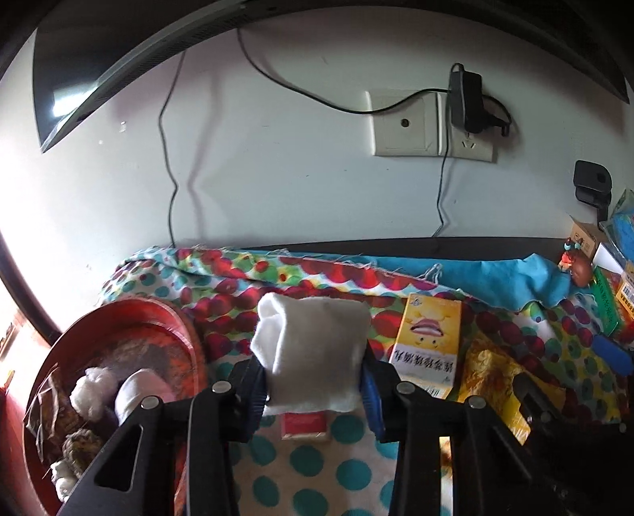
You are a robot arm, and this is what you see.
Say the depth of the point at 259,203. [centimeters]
It's about 33.6 centimeters away.
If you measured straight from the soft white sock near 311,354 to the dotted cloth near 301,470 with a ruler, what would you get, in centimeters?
I get 10.8 centimeters.
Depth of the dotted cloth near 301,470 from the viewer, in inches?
It's roughly 4.7 inches from the lens.
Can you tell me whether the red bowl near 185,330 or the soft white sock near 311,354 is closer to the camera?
The soft white sock is nearer the lens.
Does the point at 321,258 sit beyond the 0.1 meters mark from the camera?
Yes
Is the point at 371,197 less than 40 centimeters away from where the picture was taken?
Yes
